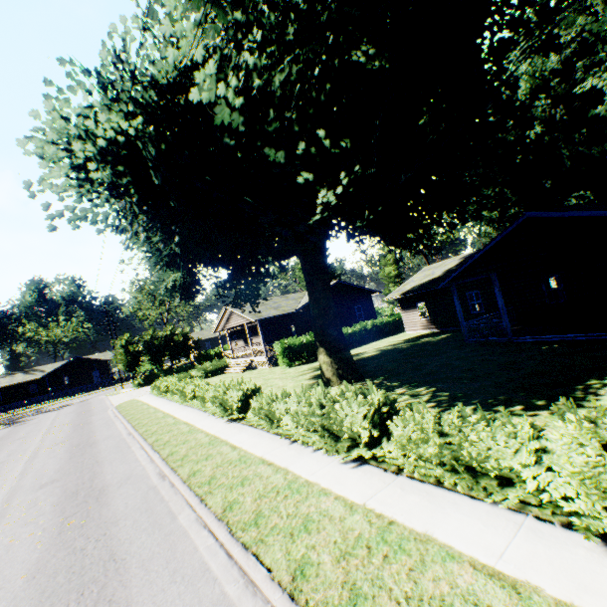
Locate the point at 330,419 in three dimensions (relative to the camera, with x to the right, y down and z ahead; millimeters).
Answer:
(729, 3138, 8535)

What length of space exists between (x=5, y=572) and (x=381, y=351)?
20312 mm

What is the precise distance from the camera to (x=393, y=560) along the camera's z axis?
14.0 feet

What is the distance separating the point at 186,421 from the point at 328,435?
31.9 feet

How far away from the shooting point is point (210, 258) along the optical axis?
577 inches

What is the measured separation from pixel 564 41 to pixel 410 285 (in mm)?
21128

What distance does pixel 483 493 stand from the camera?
5.23 metres

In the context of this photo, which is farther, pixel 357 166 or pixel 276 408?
pixel 276 408

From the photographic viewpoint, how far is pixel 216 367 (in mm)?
32906

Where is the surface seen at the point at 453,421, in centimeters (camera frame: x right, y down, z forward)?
(298, 236, 634)

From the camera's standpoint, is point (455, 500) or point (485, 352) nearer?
point (455, 500)

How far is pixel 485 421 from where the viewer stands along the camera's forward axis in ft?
19.5

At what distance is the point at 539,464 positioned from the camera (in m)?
4.70

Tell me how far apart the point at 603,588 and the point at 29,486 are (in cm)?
1582

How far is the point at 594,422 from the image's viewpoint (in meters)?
4.54

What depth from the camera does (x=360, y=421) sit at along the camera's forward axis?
24.9ft

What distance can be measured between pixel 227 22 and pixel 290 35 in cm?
313

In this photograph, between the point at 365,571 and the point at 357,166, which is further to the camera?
the point at 357,166

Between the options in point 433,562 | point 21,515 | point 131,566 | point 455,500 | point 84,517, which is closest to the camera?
point 433,562

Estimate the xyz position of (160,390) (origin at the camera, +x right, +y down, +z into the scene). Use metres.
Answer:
(-11.47, 7.01, 25.23)

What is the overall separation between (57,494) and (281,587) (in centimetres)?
968

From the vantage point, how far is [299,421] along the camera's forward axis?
9.55m

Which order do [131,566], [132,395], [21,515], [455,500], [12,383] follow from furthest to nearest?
[12,383] > [132,395] > [21,515] > [131,566] > [455,500]
